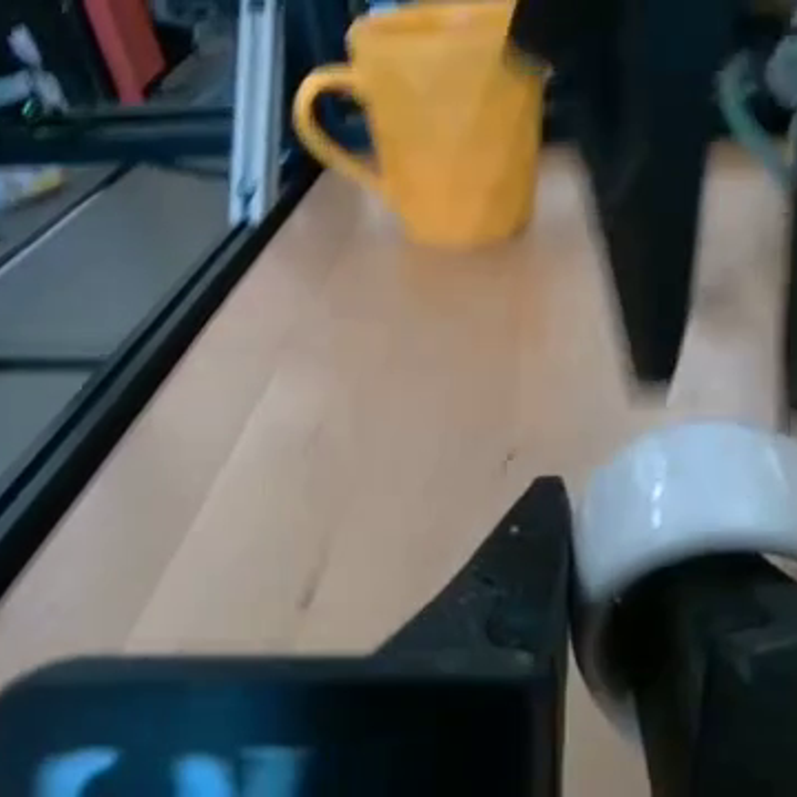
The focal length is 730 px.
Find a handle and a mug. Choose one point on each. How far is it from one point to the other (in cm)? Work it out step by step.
Handle: pixel (333, 78), depth ~ 32.5 cm
Mug: pixel (446, 89), depth ~ 30.8 cm
Gap across the image ~ 5.4 cm
Depth gap = 32.5 - 30.8 = 1.7 cm
Total distance = sqrt(gap across the image**2 + depth gap**2) = sqrt(5.4**2 + 1.7**2) = 5.7 cm
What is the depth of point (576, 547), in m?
0.088
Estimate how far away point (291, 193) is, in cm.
43.2
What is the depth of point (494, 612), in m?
0.067
